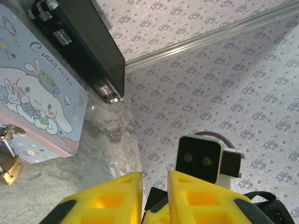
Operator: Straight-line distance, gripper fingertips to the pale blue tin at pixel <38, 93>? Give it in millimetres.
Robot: 207 millimetres.
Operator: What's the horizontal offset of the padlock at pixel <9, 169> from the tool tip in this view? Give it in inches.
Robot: 6.9 inches left.
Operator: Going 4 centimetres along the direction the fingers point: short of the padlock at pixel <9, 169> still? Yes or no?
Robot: Yes.
